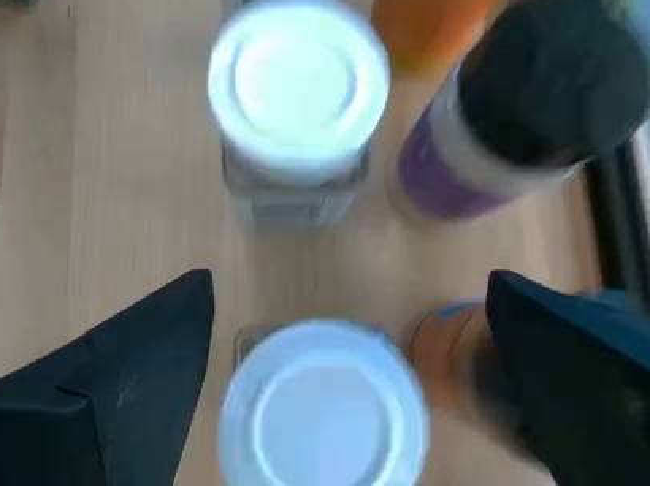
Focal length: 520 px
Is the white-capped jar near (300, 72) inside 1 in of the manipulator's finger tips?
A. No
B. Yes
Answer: A
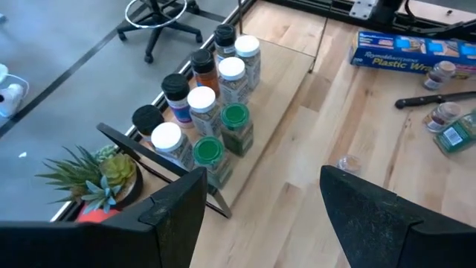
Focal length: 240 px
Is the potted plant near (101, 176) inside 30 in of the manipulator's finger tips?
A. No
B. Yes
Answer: B
